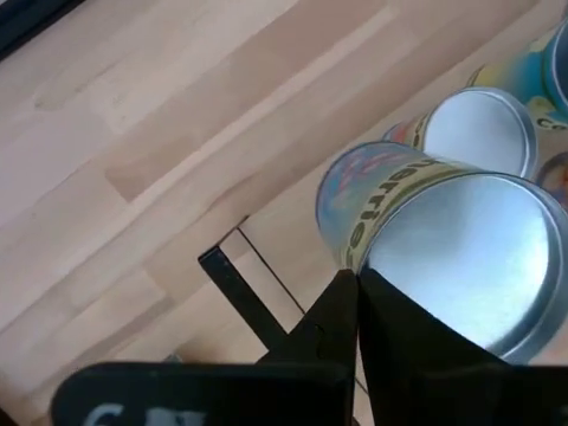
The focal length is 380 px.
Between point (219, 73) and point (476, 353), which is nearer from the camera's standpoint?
point (476, 353)

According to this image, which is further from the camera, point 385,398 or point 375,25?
point 375,25

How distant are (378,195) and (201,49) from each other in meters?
0.276

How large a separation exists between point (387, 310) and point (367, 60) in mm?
323

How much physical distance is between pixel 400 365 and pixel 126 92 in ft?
1.124

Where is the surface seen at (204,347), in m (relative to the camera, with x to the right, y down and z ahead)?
(-0.072, 0.123, 0.355)

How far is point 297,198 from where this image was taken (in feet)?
1.018

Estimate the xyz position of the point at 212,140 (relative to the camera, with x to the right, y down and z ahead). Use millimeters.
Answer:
(-63, -64, 347)

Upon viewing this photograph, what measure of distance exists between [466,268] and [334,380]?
105mm

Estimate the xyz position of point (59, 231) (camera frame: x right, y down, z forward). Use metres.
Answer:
(-0.190, 0.016, 0.343)

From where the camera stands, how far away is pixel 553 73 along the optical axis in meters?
0.217

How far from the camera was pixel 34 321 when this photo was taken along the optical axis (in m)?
0.345

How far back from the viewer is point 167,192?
34.7cm

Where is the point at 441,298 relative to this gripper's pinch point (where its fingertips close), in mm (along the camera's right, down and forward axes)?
(33, 9, 16)

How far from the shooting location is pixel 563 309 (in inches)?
4.78

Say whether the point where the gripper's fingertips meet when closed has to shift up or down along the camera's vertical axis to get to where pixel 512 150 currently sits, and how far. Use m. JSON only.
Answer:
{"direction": "up", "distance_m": 0.059}

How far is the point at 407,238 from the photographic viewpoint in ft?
0.393

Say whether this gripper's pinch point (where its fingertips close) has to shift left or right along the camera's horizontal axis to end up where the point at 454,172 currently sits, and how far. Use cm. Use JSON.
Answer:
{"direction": "right", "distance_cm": 3.3}

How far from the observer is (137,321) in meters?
0.351

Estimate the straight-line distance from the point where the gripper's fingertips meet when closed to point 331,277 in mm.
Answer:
212

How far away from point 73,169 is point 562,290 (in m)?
0.356

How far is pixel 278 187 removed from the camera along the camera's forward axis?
0.354 metres

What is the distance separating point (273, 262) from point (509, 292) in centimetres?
20.5

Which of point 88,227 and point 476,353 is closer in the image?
point 476,353

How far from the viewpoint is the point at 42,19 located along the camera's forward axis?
0.322 meters
